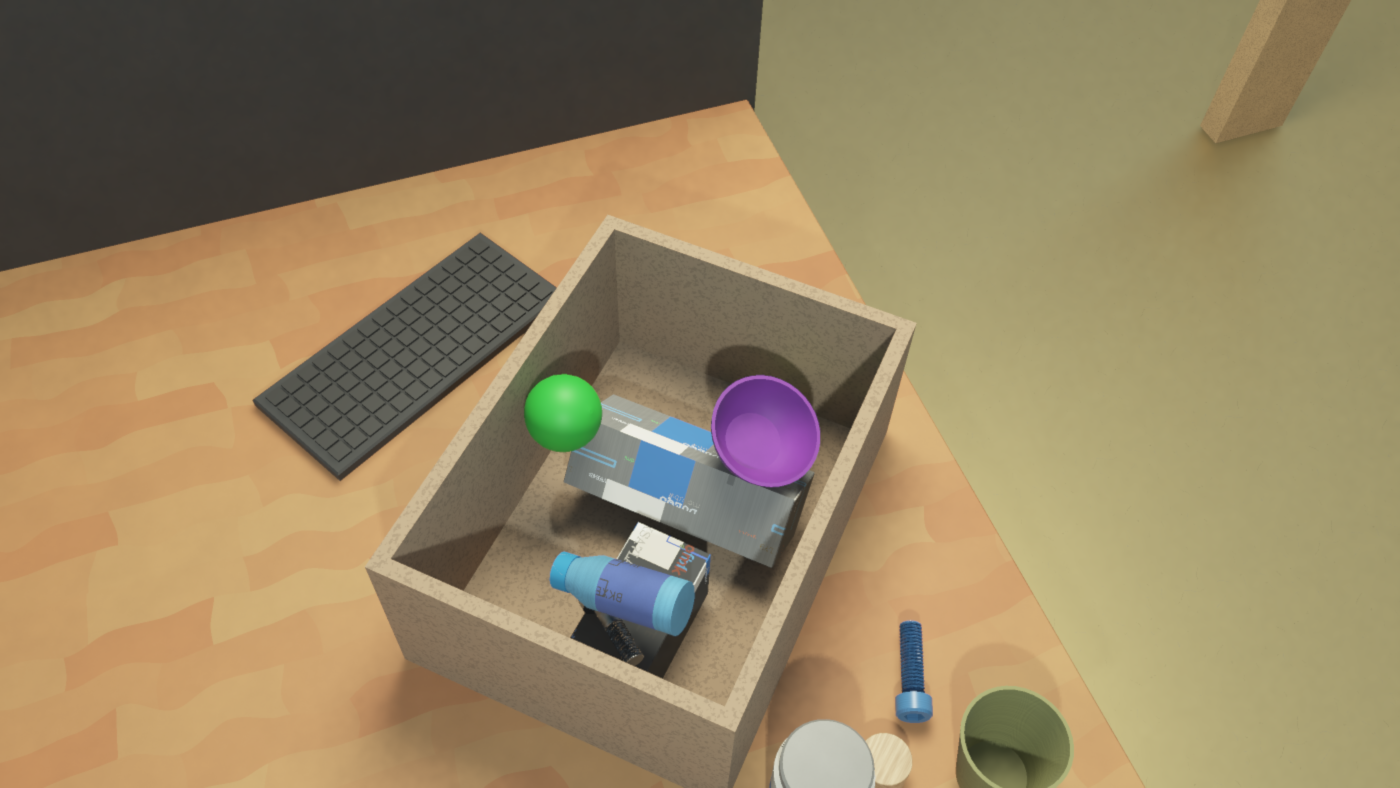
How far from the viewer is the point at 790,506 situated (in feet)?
3.329

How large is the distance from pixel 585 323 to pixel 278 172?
431 millimetres

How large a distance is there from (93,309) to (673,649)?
2.350ft

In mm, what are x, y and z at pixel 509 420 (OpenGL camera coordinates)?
(-162, -23, -1021)

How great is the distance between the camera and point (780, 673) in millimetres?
1010

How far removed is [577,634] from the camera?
37.86 inches

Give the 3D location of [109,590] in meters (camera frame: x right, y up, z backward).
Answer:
(-0.522, -0.174, -1.059)

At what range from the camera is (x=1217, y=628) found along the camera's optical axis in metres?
1.778

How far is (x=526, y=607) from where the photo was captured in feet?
3.464

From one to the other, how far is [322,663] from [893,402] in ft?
1.832

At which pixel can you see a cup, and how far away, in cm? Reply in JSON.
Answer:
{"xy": [1013, 741], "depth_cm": 98.4}

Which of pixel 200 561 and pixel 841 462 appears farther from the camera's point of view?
pixel 200 561

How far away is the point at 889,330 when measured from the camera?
3.415ft

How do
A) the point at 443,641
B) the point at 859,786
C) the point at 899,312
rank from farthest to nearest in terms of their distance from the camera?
the point at 899,312, the point at 443,641, the point at 859,786

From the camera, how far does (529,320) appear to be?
1.232 meters

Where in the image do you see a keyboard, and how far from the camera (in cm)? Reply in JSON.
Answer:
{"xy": [406, 355], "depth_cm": 119.7}

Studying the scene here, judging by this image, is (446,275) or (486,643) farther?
(446,275)

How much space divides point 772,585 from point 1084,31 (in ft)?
6.397

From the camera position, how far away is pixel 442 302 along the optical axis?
123.8 cm
